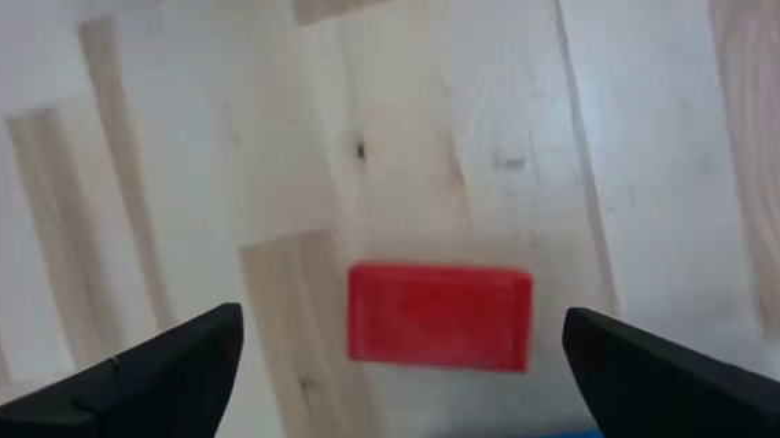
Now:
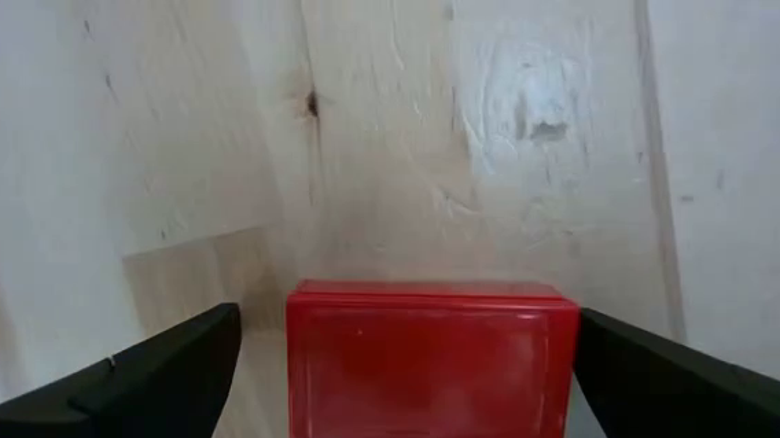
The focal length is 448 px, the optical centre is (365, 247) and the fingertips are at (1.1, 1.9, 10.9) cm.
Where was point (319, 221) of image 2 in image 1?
[364, 225]
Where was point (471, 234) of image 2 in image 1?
[466, 232]
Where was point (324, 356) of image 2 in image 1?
[367, 305]
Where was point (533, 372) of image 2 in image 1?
[504, 320]
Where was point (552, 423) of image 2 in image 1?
[518, 355]
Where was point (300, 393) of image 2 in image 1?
[353, 329]
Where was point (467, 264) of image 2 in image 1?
[463, 252]
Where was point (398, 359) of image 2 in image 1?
[415, 308]
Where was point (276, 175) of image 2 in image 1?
[337, 196]
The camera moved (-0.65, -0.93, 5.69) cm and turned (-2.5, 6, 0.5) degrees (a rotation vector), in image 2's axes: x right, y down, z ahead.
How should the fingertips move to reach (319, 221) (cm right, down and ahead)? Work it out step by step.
In image 1: (364, 225)
Lens distortion: small
With the camera's turn undone = (364, 225) rotated by (2.5, -6, -0.5) degrees = (317, 205)
Shift in y = 205 - 221 = -16 px
Pixels from centre = 205 - 247 = -42 px
Depth = (focal length × move down - pixels from centre × move ahead) / shift = (448 × (-0.93) - (-42) × 5.69) / (-16) = (-416.64 - (-238.98)) / (-16) = -177.66 / (-16) = 11.1 cm
Right of the camera = (x - centre x) × depth / focal length = (319 - 365) × 11.1 / 448 = -1.1 cm
Down from the camera = (y - centre y) × depth / focal length = (221 - 247) × 11.1 / 448 = -0.6 cm
Offset = (right, down, depth) - fingertips = (-1.1, -0.6, 11.1) - (1.1, 1.9, 10.9) = (-2.2, -2.5, 0.2) cm
Between the fingers? no
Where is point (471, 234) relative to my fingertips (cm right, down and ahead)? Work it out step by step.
In image 1: (466, 232)
Lens distortion: small
With the camera's turn undone = (466, 232) rotated by (2.5, -6, -0.5) degrees = (418, 212)
Shift in x = 418 - 471 = -53 px
Pixels from centre = 418 - 365 = 53 px
Depth = (focal length × move right - pixels from centre × move ahead) / shift = (448 × (-0.65) - 53 × 5.69) / (-53) = (-291.2 - 301.57) / (-53) = -592.77 / (-53) = 11.2 cm
Right of the camera = (x - centre x) × depth / focal length = (471 - 365) × 11.2 / 448 = 2.6 cm
Down from the camera = (y - centre y) × depth / focal length = (234 - 247) × 11.2 / 448 = -0.3 cm
Offset = (right, down, depth) - fingertips = (2.6, -0.3, 11.2) - (1.1, 1.9, 10.9) = (1.5, -2.2, 0.3) cm
Between the fingers? no
